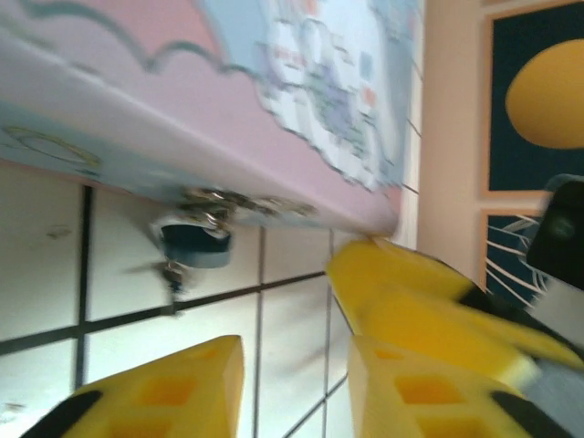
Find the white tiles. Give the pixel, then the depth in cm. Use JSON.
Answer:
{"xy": [36, 275], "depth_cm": 9.8}

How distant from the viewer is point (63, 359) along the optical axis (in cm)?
10.5

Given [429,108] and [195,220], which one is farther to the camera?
[429,108]

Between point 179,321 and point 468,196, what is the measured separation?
0.621 meters

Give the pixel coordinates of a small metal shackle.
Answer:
(216, 200)

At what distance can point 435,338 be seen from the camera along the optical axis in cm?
9.0

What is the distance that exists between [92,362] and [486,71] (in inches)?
29.03

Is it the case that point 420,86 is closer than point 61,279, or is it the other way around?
point 61,279

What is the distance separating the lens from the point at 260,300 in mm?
197

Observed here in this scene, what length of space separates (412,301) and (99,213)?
0.098 m

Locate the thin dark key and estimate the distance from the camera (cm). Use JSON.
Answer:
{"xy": [172, 270], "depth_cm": 14.0}

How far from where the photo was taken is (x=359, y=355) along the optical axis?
79 mm

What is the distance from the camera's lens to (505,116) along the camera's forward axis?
2.042ft

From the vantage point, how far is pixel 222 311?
0.169 meters

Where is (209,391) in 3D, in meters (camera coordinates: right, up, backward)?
(-0.014, -0.031, -0.064)

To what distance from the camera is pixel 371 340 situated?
0.283 ft

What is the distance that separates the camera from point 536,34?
0.607 metres

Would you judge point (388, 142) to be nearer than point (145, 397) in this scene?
No

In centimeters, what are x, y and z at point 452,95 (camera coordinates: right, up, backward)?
(29.8, 23.1, -66.0)

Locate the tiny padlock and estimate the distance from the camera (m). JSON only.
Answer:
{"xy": [193, 239], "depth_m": 0.128}

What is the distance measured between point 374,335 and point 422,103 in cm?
67.3
